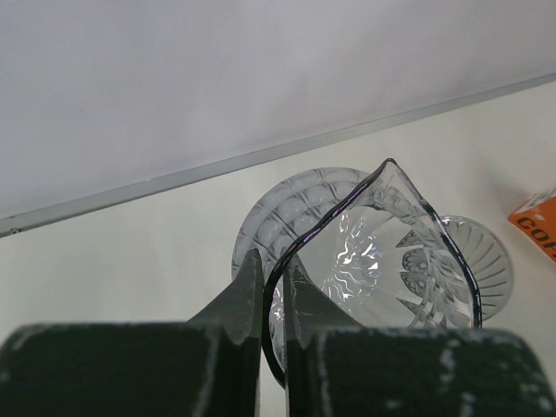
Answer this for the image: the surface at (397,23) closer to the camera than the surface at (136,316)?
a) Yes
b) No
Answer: a
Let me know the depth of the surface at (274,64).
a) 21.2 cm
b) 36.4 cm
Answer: b
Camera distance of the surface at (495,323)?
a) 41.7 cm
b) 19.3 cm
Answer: a
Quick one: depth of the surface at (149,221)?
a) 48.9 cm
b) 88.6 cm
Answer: a
